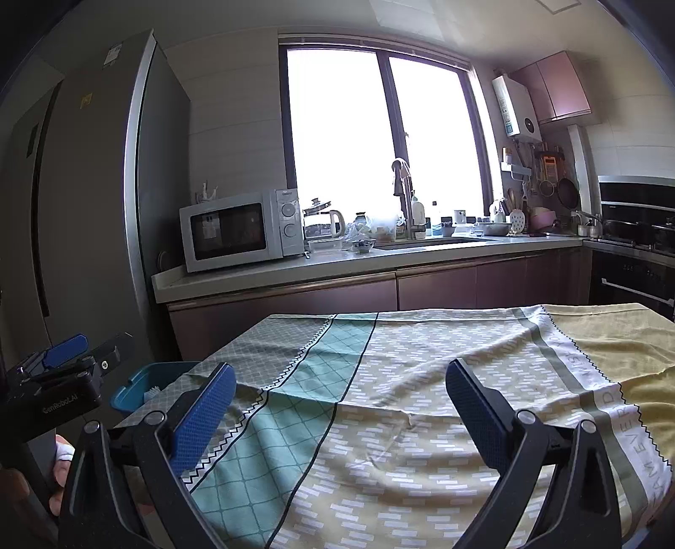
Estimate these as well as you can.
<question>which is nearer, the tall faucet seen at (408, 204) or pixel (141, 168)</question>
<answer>pixel (141, 168)</answer>
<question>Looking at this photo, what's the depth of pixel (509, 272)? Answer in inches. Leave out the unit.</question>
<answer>35.9</answer>
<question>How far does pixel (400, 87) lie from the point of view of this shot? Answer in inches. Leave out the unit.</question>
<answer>51.3</answer>
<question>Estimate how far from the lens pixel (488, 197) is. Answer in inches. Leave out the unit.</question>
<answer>63.0</answer>
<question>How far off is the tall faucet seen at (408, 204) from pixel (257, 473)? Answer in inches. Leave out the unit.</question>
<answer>52.4</answer>
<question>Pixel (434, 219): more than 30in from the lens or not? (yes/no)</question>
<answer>yes</answer>
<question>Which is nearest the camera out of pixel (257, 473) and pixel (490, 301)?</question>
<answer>pixel (257, 473)</answer>
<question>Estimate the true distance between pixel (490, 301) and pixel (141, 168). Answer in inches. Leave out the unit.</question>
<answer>52.3</answer>
